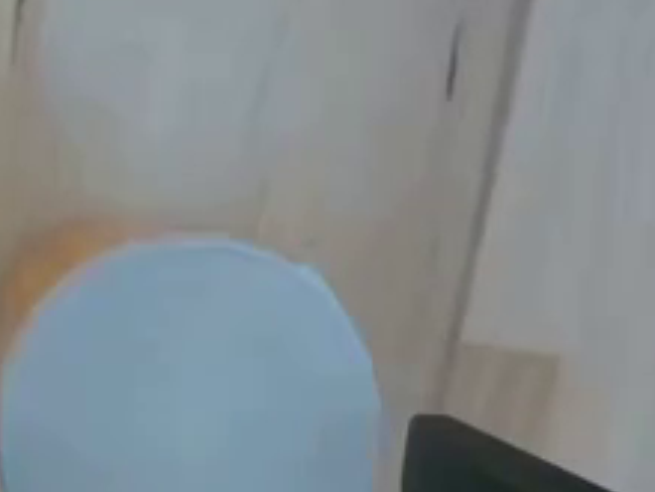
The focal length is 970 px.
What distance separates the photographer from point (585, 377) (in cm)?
20.6

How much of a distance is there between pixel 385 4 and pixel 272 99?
0.087 ft

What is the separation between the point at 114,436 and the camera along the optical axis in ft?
0.34

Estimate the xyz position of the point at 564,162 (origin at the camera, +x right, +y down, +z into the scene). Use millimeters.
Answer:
(43, -15, 198)

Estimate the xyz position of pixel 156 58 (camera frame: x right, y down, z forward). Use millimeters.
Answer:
(-30, -32, 167)

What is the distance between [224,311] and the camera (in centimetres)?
10.7

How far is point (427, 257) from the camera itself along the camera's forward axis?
0.624ft

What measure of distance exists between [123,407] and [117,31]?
0.08m

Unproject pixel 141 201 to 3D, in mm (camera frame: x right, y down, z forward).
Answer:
(-33, -8, 169)

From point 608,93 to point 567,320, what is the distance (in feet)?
0.14

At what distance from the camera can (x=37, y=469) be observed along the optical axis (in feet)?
0.34

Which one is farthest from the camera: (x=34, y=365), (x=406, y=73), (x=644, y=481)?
(x=644, y=481)

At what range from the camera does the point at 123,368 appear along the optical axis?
0.341 feet

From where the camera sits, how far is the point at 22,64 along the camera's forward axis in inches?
6.23

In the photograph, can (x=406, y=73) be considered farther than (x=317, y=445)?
Yes

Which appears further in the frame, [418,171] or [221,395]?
[418,171]

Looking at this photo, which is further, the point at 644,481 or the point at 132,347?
the point at 644,481

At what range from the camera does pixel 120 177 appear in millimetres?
167

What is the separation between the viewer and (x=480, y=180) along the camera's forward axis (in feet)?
0.63

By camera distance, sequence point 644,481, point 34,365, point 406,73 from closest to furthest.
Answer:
point 34,365, point 406,73, point 644,481

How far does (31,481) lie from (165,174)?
0.256 ft

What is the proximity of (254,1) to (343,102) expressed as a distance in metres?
0.02

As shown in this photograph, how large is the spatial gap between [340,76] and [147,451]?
0.09 m
